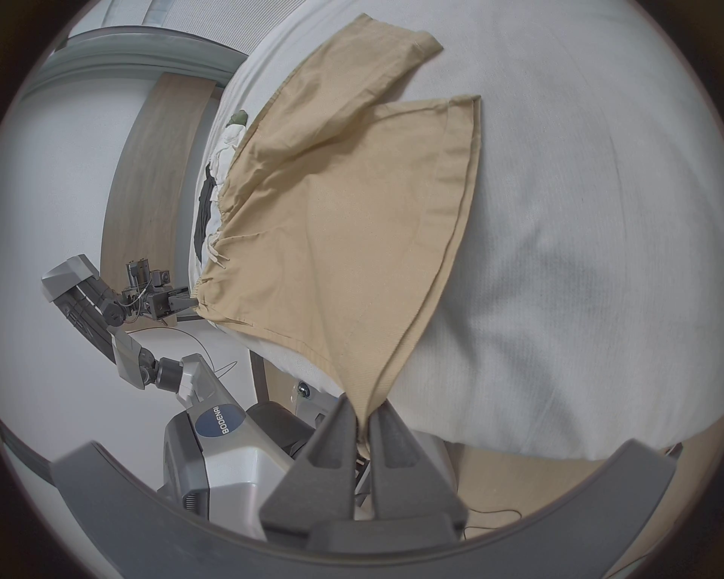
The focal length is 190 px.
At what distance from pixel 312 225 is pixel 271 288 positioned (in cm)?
11.6

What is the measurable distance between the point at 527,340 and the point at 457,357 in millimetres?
50

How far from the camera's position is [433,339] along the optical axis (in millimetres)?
141

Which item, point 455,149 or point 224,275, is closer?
point 455,149

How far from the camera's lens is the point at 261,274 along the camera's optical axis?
0.261 metres

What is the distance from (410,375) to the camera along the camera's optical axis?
153mm

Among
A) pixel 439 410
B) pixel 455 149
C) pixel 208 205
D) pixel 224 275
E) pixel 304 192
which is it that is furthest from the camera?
pixel 208 205

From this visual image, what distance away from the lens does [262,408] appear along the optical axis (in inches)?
12.50

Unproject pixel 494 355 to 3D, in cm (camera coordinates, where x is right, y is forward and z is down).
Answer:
(9.1, 11.4, 4.5)

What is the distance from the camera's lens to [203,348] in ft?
2.946

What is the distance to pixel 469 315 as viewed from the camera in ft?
0.406

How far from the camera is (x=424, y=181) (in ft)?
0.407

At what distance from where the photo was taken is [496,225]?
0.107 meters

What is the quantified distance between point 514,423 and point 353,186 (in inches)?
9.35

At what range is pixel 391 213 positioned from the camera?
142 millimetres

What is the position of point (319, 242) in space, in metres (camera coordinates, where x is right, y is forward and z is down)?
(-0.039, 0.174, -0.043)

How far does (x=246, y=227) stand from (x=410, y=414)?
0.331 m

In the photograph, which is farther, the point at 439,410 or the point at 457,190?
the point at 439,410

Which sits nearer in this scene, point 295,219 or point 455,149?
point 455,149

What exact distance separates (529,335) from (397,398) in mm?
121

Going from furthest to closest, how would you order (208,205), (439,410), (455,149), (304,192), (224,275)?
(208,205) → (224,275) → (304,192) → (439,410) → (455,149)

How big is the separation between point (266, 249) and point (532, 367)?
1.041 ft

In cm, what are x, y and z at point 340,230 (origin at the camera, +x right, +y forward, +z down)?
(-1.8, 16.4, -5.1)
